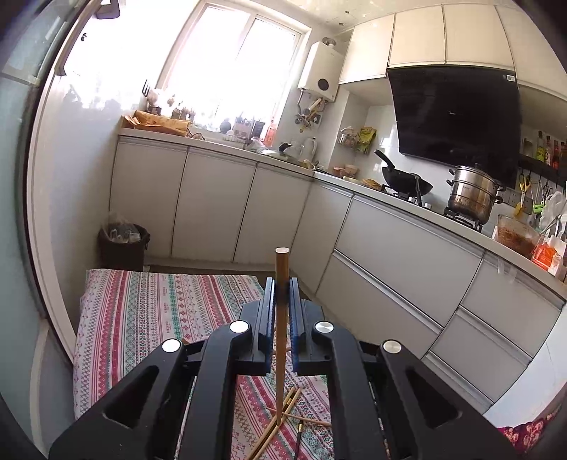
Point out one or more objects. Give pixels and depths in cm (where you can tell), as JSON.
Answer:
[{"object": "upright wooden chopstick", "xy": [282, 318]}, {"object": "patterned tablecloth", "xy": [149, 311], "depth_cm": 47.2}]

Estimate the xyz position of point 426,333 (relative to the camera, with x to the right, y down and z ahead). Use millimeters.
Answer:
(568, 405, 664)

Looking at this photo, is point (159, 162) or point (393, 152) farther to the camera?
point (393, 152)

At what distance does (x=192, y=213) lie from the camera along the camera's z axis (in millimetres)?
1141

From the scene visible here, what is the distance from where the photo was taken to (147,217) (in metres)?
1.021

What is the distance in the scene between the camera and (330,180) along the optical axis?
1.243 m

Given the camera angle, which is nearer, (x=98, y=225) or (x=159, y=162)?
(x=98, y=225)

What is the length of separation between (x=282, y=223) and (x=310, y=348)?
1.369 m

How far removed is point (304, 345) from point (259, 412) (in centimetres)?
40.8

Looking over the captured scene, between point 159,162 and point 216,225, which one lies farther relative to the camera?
point 216,225

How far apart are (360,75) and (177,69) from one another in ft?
4.697

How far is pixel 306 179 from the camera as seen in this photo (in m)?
1.387

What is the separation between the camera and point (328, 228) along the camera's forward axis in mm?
1249

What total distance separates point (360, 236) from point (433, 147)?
815 millimetres

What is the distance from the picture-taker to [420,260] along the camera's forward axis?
29.35 inches

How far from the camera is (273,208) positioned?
4.475 ft

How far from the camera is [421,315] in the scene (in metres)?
0.700

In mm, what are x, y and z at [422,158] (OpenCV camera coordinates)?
(950, -503, 1216)
